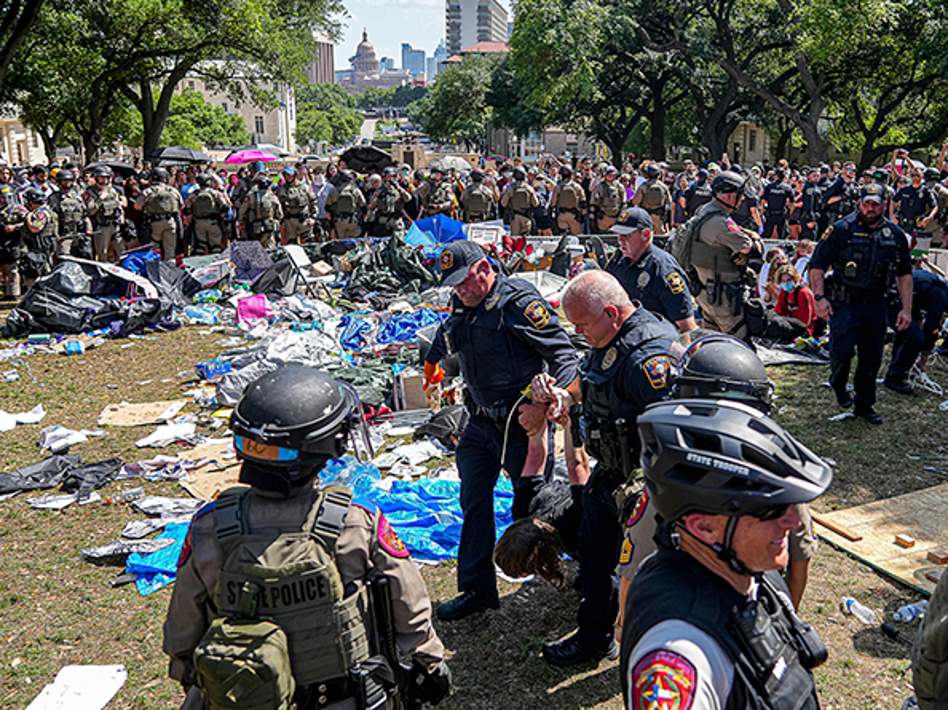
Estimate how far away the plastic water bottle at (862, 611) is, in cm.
482.8
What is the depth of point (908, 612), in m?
4.773
